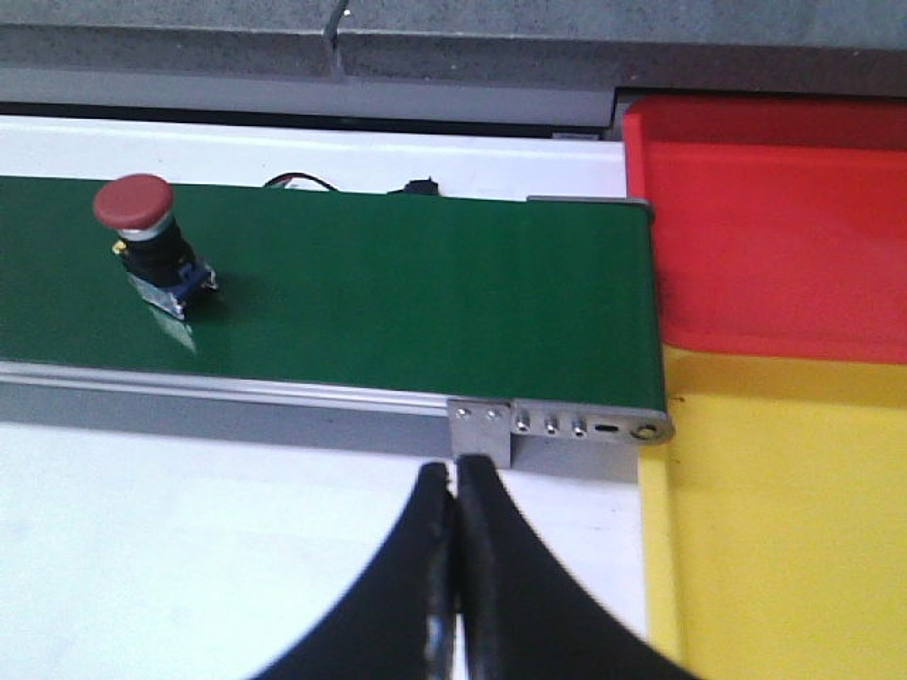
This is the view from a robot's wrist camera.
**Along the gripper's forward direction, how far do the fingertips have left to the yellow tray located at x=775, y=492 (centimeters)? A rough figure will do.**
approx. 23 cm

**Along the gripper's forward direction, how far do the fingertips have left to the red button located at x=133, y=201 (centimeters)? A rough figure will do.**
approx. 25 cm

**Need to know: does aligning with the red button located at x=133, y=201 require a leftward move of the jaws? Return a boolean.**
true

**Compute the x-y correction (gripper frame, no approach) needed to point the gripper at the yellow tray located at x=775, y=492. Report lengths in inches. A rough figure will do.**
7 in right and 6 in down

